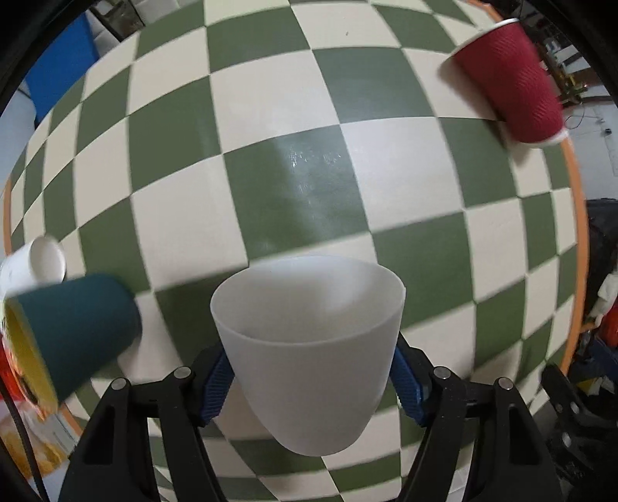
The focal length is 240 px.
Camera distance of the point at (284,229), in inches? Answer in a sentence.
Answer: From the lens, the point at (284,229) is about 5.1 in away.
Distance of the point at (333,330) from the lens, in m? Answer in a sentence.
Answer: The distance between the lens and the point at (333,330) is 0.126 m.
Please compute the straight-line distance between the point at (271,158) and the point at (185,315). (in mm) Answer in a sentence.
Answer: The point at (185,315) lies at a distance from the point at (271,158) of about 110 mm.
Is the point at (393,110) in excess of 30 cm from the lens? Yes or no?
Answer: No.
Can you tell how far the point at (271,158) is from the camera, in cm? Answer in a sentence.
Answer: The distance from the camera to the point at (271,158) is 12.5 cm.
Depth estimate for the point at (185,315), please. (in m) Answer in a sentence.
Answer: From the lens, the point at (185,315) is about 0.134 m away.
